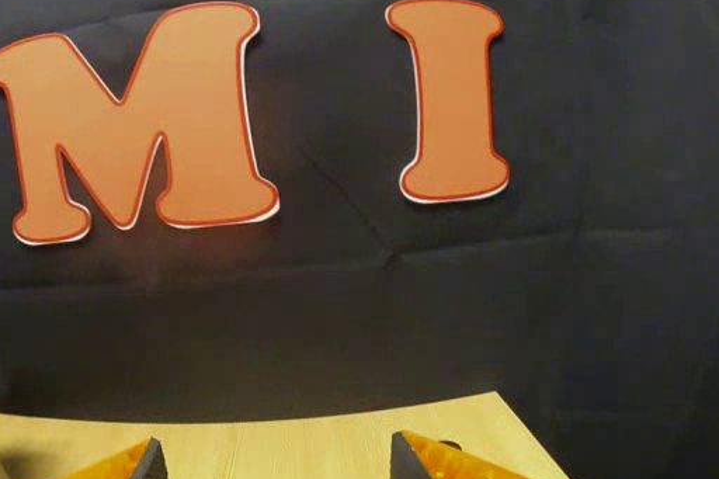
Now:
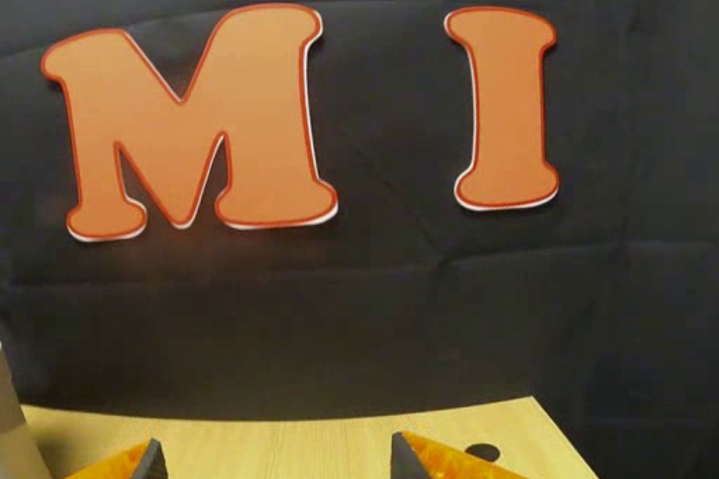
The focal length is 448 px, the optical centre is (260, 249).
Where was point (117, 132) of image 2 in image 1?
[58, 136]
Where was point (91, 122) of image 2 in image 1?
[34, 126]
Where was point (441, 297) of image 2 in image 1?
[391, 292]
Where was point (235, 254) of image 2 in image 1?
[179, 255]
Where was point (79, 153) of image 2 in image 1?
[22, 158]
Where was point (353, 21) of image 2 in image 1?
[293, 17]
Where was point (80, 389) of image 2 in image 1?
[36, 394]
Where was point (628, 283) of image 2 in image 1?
[588, 273]
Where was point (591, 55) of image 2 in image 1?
[542, 44]
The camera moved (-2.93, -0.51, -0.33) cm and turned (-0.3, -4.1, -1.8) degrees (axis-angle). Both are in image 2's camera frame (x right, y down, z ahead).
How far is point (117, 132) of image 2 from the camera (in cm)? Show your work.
Match in image 1: (58, 136)
Lens distortion: too large to triangulate
Depth by eye ≈ 50.6 cm
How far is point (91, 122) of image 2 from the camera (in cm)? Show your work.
Match in image 1: (34, 126)
Lens distortion: too large to triangulate
Depth by eye ≈ 50.4 cm
